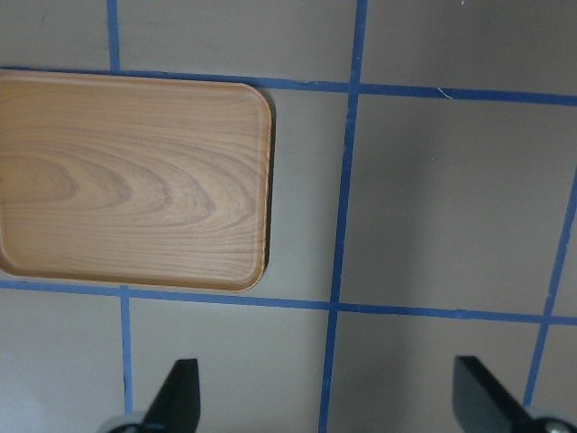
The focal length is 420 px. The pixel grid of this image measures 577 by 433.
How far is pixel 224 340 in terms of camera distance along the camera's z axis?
1.630 feet

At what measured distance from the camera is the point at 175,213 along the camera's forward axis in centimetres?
45.9

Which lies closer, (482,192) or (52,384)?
(482,192)

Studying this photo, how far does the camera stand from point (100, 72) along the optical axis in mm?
427

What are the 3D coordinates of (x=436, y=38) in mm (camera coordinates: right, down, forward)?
(143, -176, 409)

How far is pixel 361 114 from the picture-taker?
42.9 cm

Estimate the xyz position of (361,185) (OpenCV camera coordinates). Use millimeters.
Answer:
(75, -35, 447)

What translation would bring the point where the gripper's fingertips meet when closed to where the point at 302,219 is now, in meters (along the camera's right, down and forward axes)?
(0.000, -0.056, 0.298)

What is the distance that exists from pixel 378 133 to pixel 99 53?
29.5cm

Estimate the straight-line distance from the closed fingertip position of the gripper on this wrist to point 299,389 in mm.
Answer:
381

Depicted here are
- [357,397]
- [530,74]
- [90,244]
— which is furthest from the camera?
[357,397]

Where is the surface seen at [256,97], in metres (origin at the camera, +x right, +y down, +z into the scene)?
(-0.035, -0.122, 0.426)

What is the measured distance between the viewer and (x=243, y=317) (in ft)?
1.604

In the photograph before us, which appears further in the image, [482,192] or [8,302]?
[8,302]

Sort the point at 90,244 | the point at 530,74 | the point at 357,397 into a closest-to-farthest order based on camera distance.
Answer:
1. the point at 530,74
2. the point at 90,244
3. the point at 357,397

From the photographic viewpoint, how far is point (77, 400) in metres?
0.524

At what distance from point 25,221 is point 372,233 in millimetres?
387

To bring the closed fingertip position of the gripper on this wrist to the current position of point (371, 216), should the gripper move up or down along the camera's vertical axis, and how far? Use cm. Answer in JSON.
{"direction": "up", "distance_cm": 6.0}

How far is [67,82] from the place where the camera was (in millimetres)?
428

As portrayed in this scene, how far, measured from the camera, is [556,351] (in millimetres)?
487

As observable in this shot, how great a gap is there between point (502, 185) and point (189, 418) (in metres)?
0.413

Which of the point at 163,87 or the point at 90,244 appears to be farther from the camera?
the point at 90,244

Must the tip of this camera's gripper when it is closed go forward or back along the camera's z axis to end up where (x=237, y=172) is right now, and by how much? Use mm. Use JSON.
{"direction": "forward", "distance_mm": 286}

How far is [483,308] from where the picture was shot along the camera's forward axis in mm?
477

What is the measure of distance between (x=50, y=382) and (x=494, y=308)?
1.779 feet

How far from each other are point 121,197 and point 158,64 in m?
0.146

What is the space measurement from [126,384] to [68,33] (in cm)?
40.4
